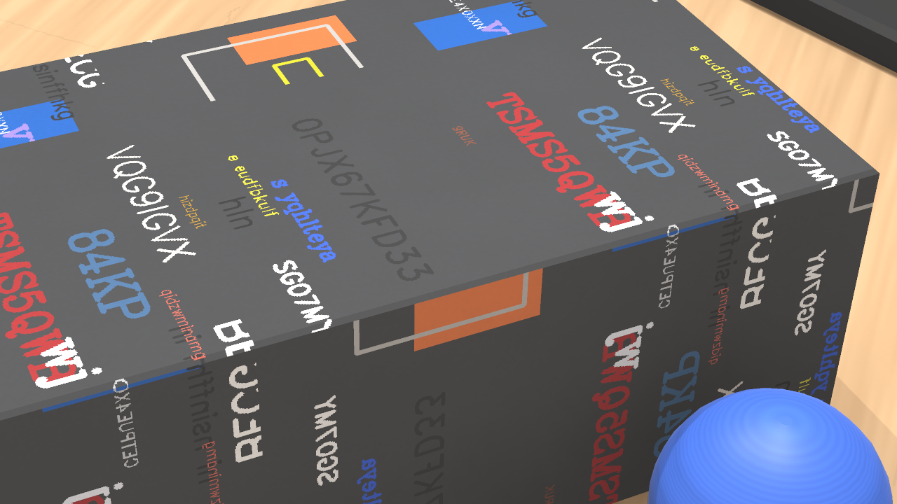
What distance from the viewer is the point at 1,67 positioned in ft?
1.473

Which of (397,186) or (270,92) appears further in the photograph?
(270,92)

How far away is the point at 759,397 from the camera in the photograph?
0.288m

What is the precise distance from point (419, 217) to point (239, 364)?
0.045 meters

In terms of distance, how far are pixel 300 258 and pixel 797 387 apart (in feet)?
0.360

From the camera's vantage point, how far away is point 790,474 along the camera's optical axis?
0.274m

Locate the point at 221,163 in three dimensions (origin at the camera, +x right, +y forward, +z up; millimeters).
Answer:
(-41, 298, 16)

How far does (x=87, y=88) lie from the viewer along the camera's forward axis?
31.7 cm

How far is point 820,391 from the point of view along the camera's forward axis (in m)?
0.331

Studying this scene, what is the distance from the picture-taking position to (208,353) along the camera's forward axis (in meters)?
0.257

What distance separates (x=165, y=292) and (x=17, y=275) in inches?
0.99

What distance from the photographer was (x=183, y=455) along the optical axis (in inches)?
10.43

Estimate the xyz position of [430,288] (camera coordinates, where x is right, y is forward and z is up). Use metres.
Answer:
(-0.003, 0.270, -0.006)

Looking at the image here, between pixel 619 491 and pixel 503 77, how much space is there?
0.084m

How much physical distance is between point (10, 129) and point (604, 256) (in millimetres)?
113

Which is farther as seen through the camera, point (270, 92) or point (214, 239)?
point (270, 92)

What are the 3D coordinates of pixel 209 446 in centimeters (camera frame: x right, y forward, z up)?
(-3.8, 26.7, -3.1)

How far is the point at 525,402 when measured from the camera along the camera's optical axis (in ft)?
0.964

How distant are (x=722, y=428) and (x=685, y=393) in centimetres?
3.0

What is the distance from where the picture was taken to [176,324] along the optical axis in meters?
0.262
